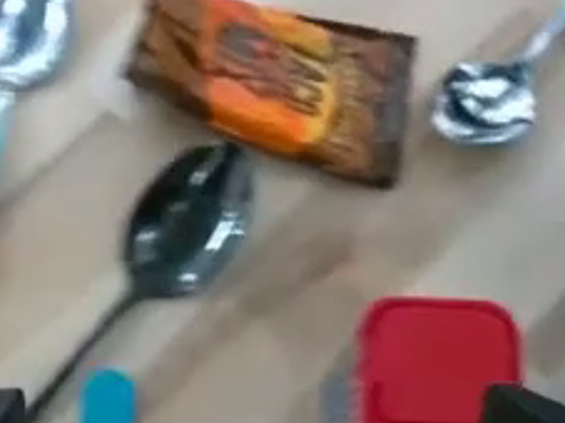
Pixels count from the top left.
**In a horizontally mirrored copy of this shot, the red lid sits on which side of the brown snack wrapper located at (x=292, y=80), left or right?**
left

**If the picture were mirrored vertically, on which side of the red lid would the brown snack wrapper show up, left or right?**
left

**Advising a photographer using on-camera flash on two matching objects: which risks being overexposed, the red lid or the brown snack wrapper?**
the red lid

